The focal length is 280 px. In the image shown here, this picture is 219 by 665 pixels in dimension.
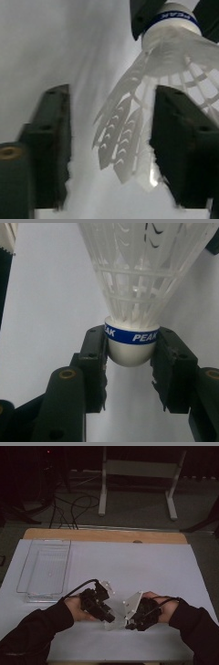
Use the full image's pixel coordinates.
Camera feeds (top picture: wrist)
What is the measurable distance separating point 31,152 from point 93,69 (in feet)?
0.386

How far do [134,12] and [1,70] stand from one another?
88 mm

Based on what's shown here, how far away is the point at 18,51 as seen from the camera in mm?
167

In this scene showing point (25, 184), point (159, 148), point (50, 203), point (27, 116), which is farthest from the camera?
point (27, 116)

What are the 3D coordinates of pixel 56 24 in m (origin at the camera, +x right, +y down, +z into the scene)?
(-0.035, -0.057, 0.180)

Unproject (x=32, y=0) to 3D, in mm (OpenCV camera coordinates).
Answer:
(-51, -72, 176)

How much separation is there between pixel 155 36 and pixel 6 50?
3.80 inches

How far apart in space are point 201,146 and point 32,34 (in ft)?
0.446

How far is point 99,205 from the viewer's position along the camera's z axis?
6.76 inches

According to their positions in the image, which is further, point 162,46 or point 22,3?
point 22,3

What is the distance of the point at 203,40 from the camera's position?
0.107 metres

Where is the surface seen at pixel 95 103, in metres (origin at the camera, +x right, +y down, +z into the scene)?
(-0.009, -0.004, 0.182)

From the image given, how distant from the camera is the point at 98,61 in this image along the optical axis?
0.617 ft

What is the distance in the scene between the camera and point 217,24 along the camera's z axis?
0.127 m

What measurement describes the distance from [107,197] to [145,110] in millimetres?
81

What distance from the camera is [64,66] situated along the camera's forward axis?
6.98 inches

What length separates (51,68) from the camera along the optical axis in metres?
0.174

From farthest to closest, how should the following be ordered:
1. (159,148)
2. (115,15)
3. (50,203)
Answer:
(115,15)
(159,148)
(50,203)

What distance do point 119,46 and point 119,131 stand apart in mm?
105

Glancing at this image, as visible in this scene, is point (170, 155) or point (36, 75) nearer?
point (170, 155)

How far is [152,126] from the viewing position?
111 millimetres

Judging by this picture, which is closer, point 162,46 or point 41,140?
point 41,140

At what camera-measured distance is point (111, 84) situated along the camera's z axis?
7.44 inches
